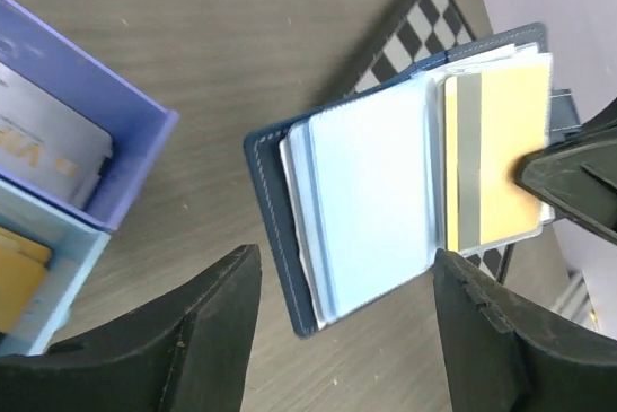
Would a line sliding down from the top of the photo reach the silver card located at (0,122) before the pale blue-white card located at (372,201)? Answer: yes
Which is horizontally closer to the left edge of the image, the silver card located at (0,122) or the pale blue-white card located at (372,201)? Answer: the silver card
A point further along the ray from the pale blue-white card located at (372,201) past the silver card located at (0,122) lies on which side of the silver card located at (0,122), left or right? Answer: left
